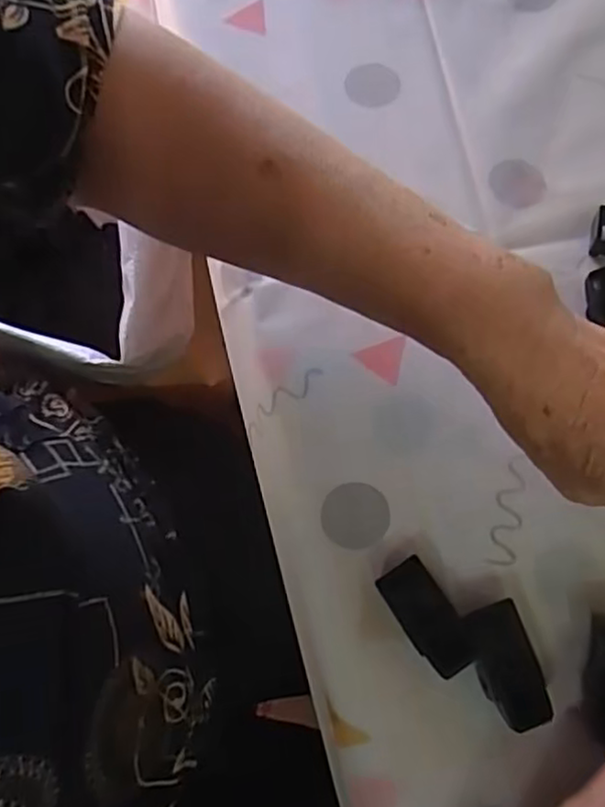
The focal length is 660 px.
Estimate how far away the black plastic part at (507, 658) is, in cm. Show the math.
Opposite edges: (484, 606), (531, 729)
Physical size ≈ 5.7 cm
Size in pixels = √((531 - 484)² + (729 - 606)²) = 132 px
Depth = focal length × physical size / size in pixels = 660 × 5.7 / 132 = 28.5 cm
